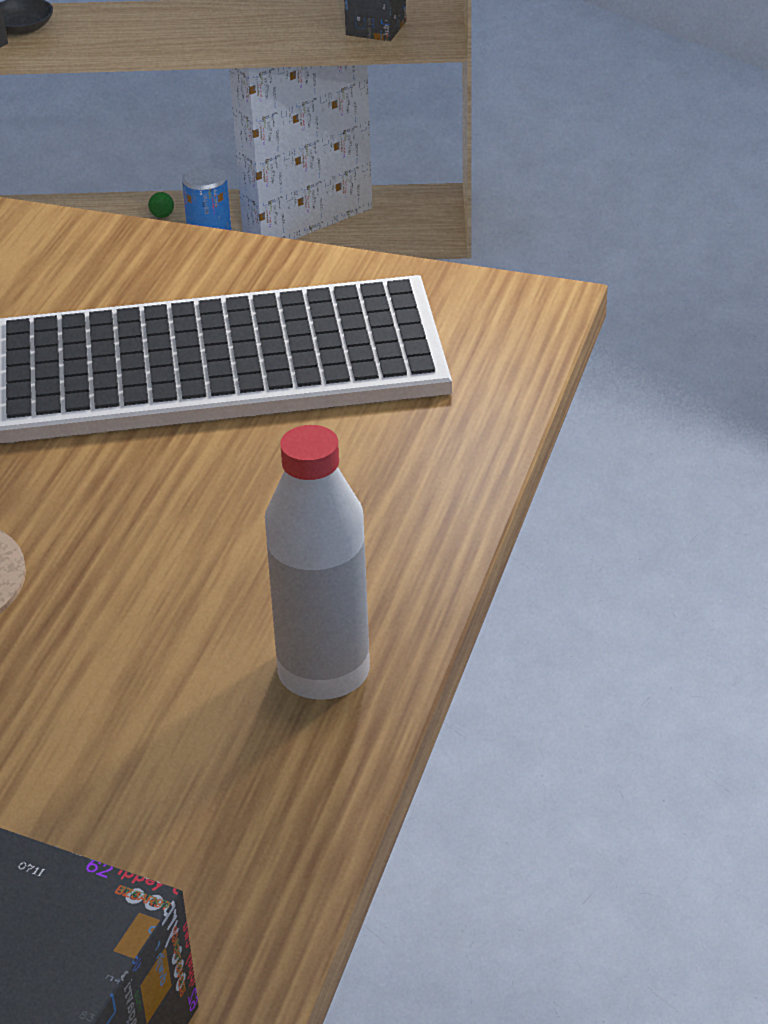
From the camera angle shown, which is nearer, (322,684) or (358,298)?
(322,684)

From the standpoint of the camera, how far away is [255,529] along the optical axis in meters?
1.226

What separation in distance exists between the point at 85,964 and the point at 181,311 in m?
0.616

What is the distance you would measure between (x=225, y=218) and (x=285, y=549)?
197.4 cm

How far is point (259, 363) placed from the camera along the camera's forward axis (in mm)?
1333

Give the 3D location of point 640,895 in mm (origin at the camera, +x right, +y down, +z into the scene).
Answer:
(261, 391, 2039)

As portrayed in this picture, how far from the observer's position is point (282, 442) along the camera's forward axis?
1.030 m

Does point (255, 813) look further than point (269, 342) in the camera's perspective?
No

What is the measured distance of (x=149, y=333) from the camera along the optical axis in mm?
1364

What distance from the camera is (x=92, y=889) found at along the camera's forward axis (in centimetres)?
89.9

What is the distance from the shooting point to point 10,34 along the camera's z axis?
2.866 m

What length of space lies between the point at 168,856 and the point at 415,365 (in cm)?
42.7

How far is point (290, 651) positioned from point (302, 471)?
0.121 metres

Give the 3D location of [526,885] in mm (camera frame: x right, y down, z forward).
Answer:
(146, 383, 2053)

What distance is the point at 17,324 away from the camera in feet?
4.516

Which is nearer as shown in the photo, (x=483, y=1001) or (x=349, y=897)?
(x=349, y=897)

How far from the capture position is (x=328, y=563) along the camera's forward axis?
1049 millimetres
